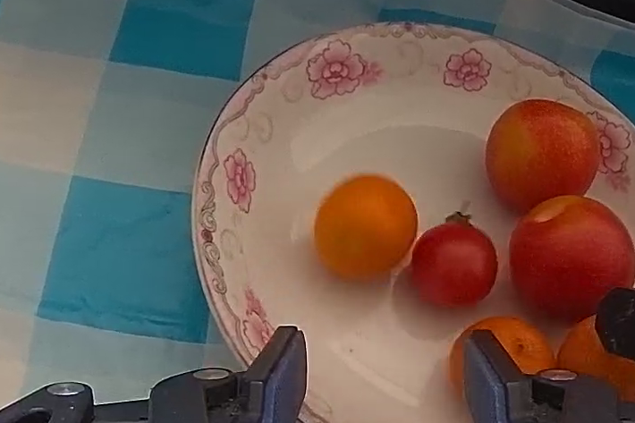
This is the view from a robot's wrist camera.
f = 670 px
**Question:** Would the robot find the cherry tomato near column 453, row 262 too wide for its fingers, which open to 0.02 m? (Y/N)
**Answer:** Y

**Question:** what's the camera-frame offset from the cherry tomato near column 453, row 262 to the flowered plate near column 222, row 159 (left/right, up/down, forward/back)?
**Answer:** Left 0.074 m, up 0.033 m, back 0.003 m

